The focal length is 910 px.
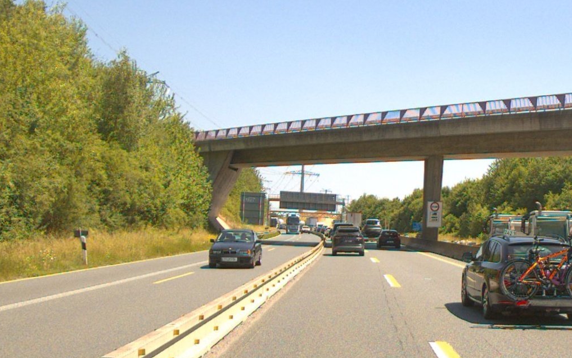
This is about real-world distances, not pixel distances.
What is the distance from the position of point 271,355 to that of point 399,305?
766 cm

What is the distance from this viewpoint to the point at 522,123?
196 ft

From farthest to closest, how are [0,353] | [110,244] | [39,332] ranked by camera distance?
[110,244] → [39,332] → [0,353]

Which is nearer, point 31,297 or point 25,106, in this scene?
point 31,297

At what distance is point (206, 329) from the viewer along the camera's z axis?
424 inches

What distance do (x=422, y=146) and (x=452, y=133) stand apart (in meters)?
8.12

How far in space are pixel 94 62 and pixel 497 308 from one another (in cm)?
5887

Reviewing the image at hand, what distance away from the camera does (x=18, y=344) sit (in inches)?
467

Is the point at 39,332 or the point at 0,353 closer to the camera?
the point at 0,353

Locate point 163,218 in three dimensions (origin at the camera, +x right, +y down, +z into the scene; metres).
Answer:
(-8.36, 2.62, 64.19)

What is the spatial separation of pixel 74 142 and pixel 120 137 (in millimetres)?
11021

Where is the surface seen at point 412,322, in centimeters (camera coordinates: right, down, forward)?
(207, 223, 1471)

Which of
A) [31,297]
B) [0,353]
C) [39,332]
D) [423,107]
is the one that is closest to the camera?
[0,353]

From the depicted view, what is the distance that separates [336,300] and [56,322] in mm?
6505

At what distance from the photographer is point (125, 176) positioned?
50.9 meters

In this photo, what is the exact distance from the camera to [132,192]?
175 ft

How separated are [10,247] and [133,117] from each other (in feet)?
73.0

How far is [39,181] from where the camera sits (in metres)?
37.1

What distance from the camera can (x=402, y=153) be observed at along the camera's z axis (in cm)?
7637

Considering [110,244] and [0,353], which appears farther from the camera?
[110,244]

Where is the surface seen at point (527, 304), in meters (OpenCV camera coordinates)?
(3.62, 1.79, 13.31)

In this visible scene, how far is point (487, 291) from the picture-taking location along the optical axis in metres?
15.3

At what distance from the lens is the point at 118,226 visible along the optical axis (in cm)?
4997
